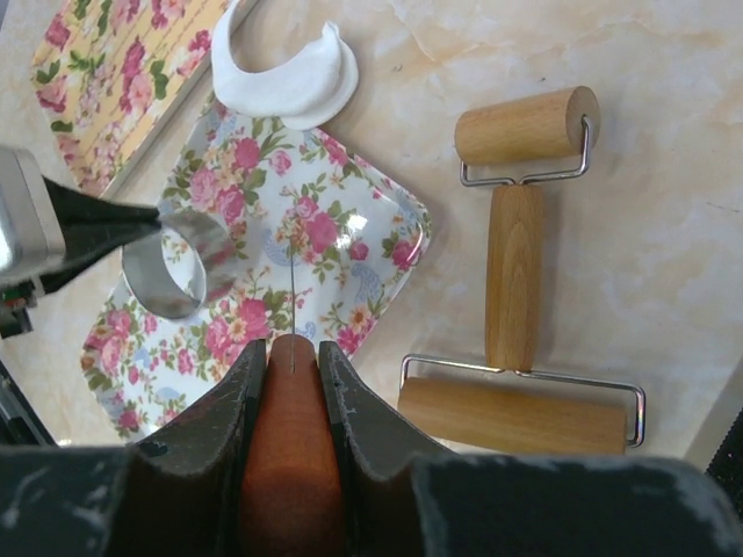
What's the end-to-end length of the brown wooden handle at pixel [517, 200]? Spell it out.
eighty-nine millimetres
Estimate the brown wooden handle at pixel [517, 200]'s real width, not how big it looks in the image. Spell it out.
twenty-four millimetres
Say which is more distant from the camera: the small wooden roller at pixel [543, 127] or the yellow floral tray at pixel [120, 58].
the yellow floral tray
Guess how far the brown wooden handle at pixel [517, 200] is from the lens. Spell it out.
two hundred thirty-nine millimetres
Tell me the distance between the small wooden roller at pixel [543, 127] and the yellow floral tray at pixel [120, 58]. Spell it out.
three hundred ninety-six millimetres
